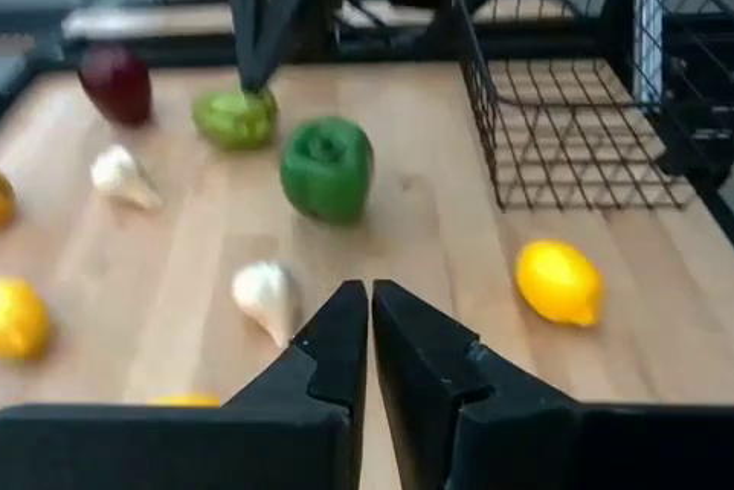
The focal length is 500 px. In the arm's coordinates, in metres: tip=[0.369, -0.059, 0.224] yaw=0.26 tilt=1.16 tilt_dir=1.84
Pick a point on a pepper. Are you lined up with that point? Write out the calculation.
Pepper: pixel (328, 157)
Going straight down, the gripper lands: below the picture
Offset right in the picture ~ -0.009 m
Offset up in the picture ~ 0.255 m
Picture right, in the arm's axes = (cos(yaw), sin(yaw)) = (cos(0.26), sin(0.26)) = (0.966, 0.257)
Picture up, in the arm's axes = (-sin(yaw), cos(yaw)) = (-0.257, 0.966)
Move = offset right * picture right + offset up * picture up = -0.009 * (0.966, 0.257) + 0.255 * (-0.257, 0.966) = (-0.074, 0.244) m
New position = tip + move = (0.369, -0.059) + (-0.074, 0.244) = (0.295, 0.185) m
Length of the move = sqrt((-0.074)**2 + 0.244**2) = 0.255 m
Lined up (within 0.02 m)? 0.255 >= 0.02, so no
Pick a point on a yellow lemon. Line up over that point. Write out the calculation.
Yellow lemon: pixel (559, 280)
Going straight down, the gripper lands: below the picture
Offset right in the picture ~ 0.147 m
Offset up in the picture ~ 0.150 m
Picture right, in the arm's axes = (cos(yaw), sin(yaw)) = (cos(0.26), sin(0.26)) = (0.966, 0.257)
Picture up, in the arm's axes = (-sin(yaw), cos(yaw)) = (-0.257, 0.966)
Move = offset right * picture right + offset up * picture up = 0.147 * (0.966, 0.257) + 0.150 * (-0.257, 0.966) = (0.103, 0.183) m
New position = tip + move = (0.369, -0.059) + (0.103, 0.183) = (0.472, 0.124) m
Length of the move = sqrt(0.103**2 + 0.183**2) = 0.210 m
Already lined up (within 0.02 m)? 0.210 >= 0.02, so no
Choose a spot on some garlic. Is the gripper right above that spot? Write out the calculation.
Garlic: pixel (119, 176)
Going straight down, the gripper lands: below the picture
Offset right in the picture ~ -0.201 m
Offset up in the picture ~ 0.292 m
Picture right, in the arm's axes = (cos(yaw), sin(yaw)) = (cos(0.26), sin(0.26)) = (0.966, 0.257)
Picture up, in the arm's axes = (-sin(yaw), cos(yaw)) = (-0.257, 0.966)
Move = offset right * picture right + offset up * picture up = -0.201 * (0.966, 0.257) + 0.292 * (-0.257, 0.966) = (-0.269, 0.230) m
New position = tip + move = (0.369, -0.059) + (-0.269, 0.230) = (0.100, 0.171) m
Length of the move = sqrt((-0.269)**2 + 0.230**2) = 0.354 m
Lined up (within 0.02 m)? 0.354 >= 0.02, so no
